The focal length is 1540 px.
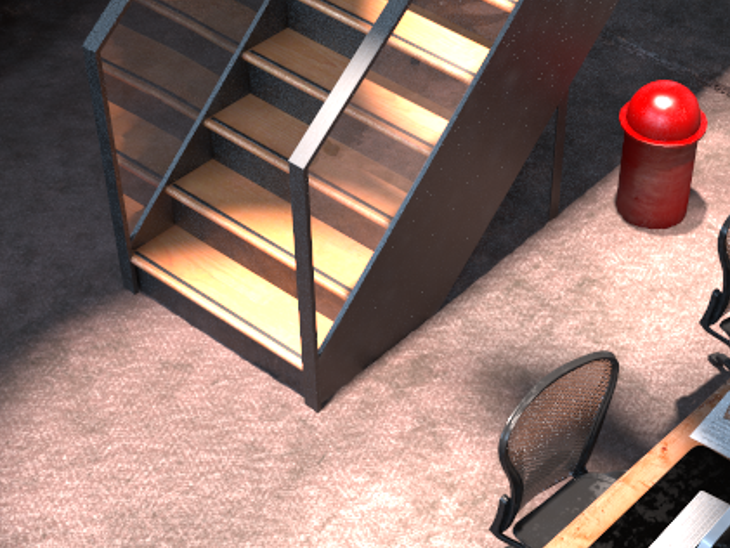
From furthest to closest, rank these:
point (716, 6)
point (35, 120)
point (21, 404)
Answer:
1. point (716, 6)
2. point (35, 120)
3. point (21, 404)

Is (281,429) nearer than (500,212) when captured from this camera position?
Yes

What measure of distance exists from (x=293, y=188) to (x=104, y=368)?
1474 millimetres

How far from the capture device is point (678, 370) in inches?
261

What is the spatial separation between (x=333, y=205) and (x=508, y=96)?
3.52ft

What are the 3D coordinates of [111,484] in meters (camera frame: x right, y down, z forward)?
(-1.00, 0.84, 6.22)

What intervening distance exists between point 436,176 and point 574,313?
1.01m

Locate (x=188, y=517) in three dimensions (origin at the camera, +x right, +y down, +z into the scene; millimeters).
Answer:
(-687, 954, 6078)

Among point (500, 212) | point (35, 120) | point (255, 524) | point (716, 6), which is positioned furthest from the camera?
point (716, 6)

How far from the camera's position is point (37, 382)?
262 inches

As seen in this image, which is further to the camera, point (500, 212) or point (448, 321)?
point (500, 212)

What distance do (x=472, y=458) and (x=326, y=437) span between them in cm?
61

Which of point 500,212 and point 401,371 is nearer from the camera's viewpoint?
point 401,371

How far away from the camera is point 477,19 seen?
615 centimetres

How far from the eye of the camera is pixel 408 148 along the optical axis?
20.3ft

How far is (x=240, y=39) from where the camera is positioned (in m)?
6.90

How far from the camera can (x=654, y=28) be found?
28.6 feet

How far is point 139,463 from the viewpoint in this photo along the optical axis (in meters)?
6.30

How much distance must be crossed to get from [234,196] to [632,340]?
187 centimetres

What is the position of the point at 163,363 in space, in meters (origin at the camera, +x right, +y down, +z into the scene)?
(-0.86, 0.39, 6.73)

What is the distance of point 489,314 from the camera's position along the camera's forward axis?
22.7 ft

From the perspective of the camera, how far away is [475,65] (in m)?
6.29

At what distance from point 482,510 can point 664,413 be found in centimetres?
95
